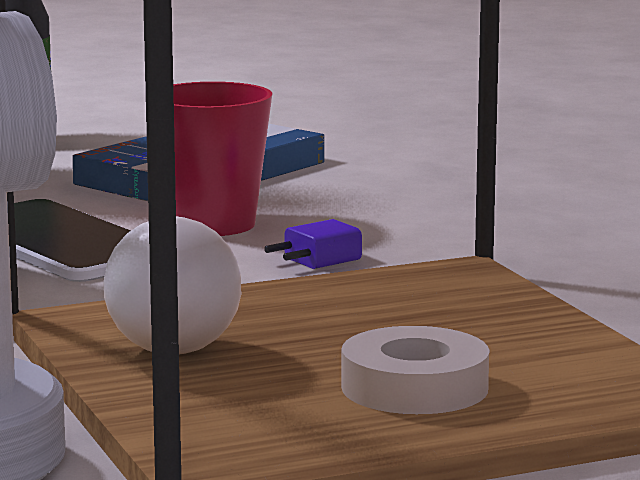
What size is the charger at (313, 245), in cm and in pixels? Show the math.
Real span ≈ 4.6 cm
Edge pixels: (285, 251), (361, 236)
Span in pixels = √((361 − 285)² + (251 − 236)²) = 77 px
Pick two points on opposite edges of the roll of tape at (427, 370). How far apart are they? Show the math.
Real span ≈ 6.6 cm
Edge pixels: (342, 370), (488, 370)
Span in pixels = 488 − 342 = 146 px
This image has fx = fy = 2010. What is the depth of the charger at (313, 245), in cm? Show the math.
Distance = focal length × real span ÷ span in pixels = 2010 × 4.6 ÷ 77 = 120.1 cm
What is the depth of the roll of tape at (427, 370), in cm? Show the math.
Distance = focal length × real span ÷ span in pixels = 2010 × 6.6 ÷ 146 = 90.9 cm
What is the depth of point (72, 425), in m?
0.922
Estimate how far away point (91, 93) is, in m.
1.632
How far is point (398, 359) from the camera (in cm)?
91.3
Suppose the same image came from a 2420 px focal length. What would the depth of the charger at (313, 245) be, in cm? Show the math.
Distance = focal length × real span ÷ span in pixels = 2420 × 4.6 ÷ 77 = 144.6 cm
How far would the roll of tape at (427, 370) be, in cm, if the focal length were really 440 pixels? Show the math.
Distance = focal length × real span ÷ span in pixels = 440 × 6.6 ÷ 146 = 19.9 cm
